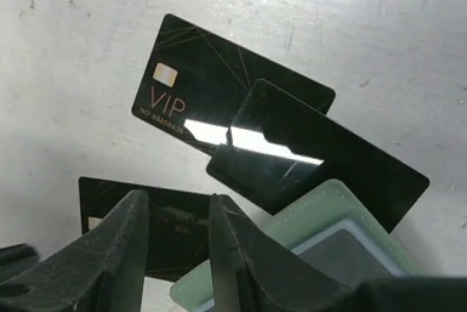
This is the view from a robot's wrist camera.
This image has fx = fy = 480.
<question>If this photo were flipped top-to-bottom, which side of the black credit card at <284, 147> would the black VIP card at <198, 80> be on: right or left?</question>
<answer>Left</answer>
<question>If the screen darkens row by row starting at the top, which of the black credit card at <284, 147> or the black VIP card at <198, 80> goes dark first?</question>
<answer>The black VIP card</answer>
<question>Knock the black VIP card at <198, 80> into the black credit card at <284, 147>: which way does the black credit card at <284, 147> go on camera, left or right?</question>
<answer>Right</answer>
